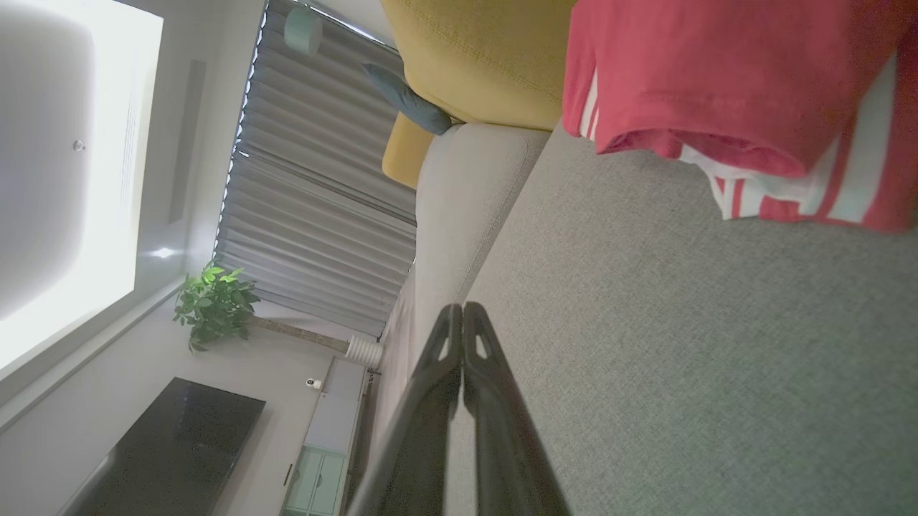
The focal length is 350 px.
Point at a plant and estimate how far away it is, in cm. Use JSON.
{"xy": [214, 304], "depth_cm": 326.0}
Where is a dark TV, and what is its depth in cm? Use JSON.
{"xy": [173, 451], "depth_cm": 225.1}
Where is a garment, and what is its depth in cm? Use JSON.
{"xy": [716, 79], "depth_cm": 12.0}
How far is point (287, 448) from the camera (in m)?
2.716
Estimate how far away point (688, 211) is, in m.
0.184
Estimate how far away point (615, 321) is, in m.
0.205
